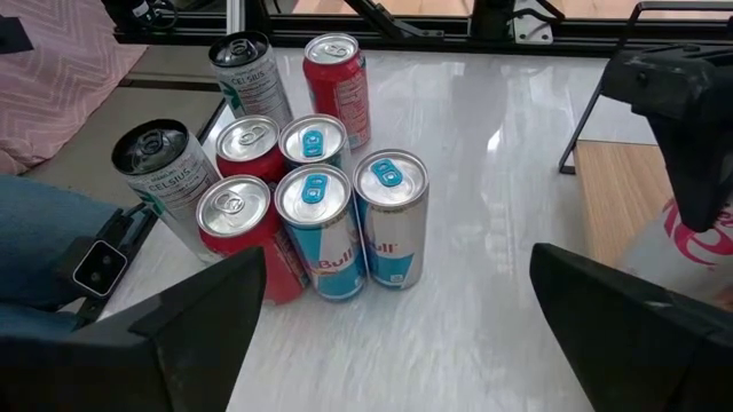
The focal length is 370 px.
Q: Relative to the gripper, is the black-topped can at (241, 55) on the right? Answer yes or no.
A: no
Q: Is the gripper on the left-hand side of the red can at (335, 63)? Answer yes or no.
A: no
Q: Would the fingertips undershoot the level of the black-topped can at (241, 55) were the gripper moved 500mm forward along its axis? Answer yes or no.
A: no
